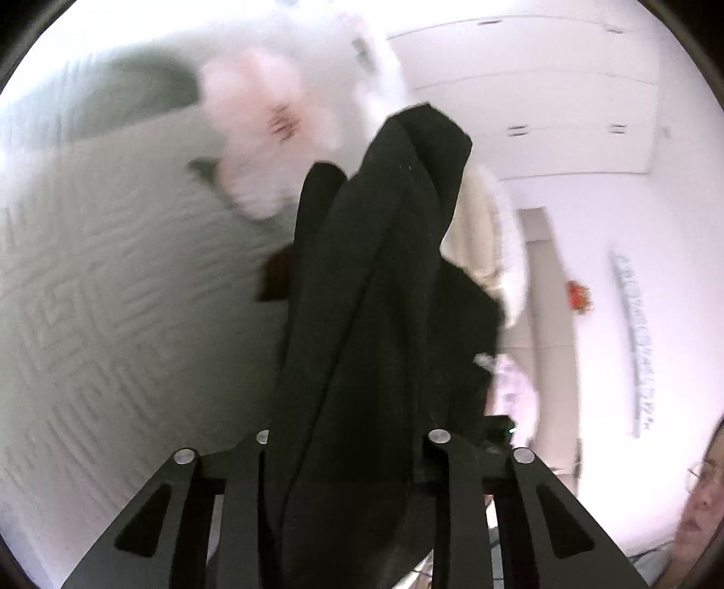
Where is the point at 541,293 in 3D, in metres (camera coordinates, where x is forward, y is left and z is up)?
(1.330, -1.039, 0.093)

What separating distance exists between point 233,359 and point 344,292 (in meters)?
0.090

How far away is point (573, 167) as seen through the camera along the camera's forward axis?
5.117 feet

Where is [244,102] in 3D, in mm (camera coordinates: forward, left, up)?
(151, 83, 151)

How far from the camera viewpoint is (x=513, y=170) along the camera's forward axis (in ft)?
5.965

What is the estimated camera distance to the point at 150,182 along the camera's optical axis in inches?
3.90

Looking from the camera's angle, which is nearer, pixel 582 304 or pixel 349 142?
pixel 349 142

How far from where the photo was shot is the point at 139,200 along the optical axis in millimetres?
95

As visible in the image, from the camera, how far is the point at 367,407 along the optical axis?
79mm

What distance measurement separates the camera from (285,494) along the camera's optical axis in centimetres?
6.2

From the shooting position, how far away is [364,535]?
6.1 cm

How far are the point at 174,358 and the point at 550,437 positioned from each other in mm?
1557

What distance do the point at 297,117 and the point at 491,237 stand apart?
982 mm

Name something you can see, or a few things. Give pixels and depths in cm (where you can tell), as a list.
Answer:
- pale quilted bedspread (113, 317)
- large black garment (385, 317): 9.2 cm

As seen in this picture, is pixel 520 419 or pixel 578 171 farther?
pixel 578 171

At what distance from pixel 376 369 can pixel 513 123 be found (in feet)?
7.240

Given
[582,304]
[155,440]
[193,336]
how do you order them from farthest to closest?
[582,304] > [193,336] > [155,440]

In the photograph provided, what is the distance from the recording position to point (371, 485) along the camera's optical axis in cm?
7.0
